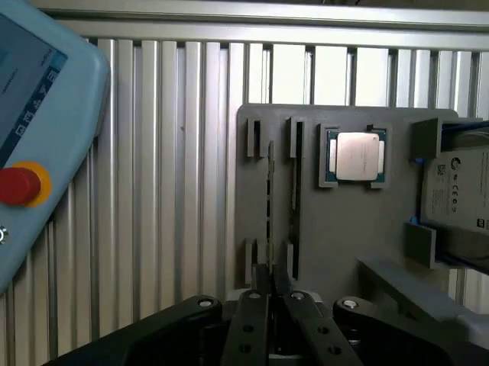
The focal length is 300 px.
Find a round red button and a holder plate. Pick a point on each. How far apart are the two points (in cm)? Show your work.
Round red button: pixel (18, 185), depth: about 22.3 cm
Holder plate: pixel (336, 229), depth: about 28.1 cm
Difference across the image: about 25.9 cm
Depth difference = 28.1 - 22.3 = 5.8 cm
Distance = sqrt(difference across the image^2 + depth difference^2) = sqrt(25.9^2 + 5.8^2) = 26.5 cm
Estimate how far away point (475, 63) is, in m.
0.291
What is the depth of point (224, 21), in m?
0.280
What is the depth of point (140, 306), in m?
0.287
